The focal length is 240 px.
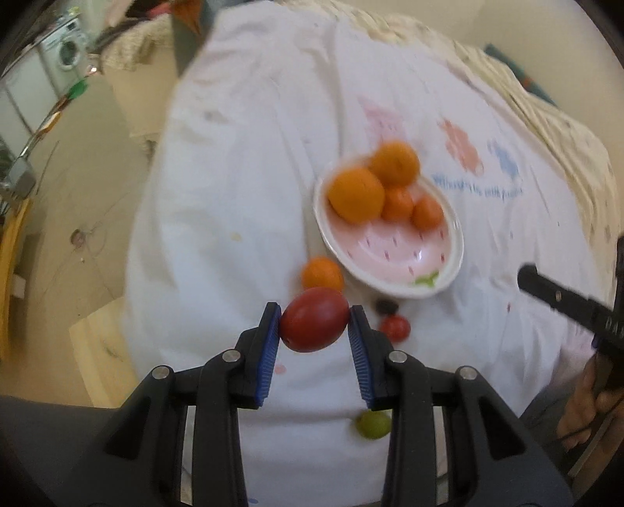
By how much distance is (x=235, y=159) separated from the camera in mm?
249

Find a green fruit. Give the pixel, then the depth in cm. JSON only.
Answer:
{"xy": [373, 425], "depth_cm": 16.4}

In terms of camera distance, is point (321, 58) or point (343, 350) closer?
point (343, 350)

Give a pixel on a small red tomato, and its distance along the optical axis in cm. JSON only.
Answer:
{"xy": [394, 328], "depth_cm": 21.7}

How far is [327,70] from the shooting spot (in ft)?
1.202

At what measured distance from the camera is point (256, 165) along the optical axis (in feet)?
0.851

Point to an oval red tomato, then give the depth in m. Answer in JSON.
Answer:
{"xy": [314, 325], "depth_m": 0.107}

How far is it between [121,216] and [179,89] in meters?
0.677

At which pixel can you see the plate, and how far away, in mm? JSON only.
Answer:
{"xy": [448, 268], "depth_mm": 254}

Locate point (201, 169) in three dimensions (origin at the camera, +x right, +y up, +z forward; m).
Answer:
(-0.124, 0.089, 0.236)

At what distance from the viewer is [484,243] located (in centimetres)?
30.3

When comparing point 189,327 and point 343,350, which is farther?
point 343,350

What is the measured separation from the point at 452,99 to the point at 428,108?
0.520ft

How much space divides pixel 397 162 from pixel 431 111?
0.287 meters

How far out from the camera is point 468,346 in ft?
0.739

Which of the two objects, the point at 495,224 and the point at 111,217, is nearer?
the point at 495,224

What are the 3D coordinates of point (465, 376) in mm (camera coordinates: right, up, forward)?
(51, -43, 61)

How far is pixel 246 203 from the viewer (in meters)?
0.238

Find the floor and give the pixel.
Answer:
(77, 218)

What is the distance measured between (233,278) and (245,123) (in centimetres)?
20.0

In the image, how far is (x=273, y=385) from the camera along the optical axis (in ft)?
0.593

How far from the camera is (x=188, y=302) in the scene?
0.189 metres

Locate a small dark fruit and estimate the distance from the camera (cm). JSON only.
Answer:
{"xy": [385, 306], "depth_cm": 23.5}
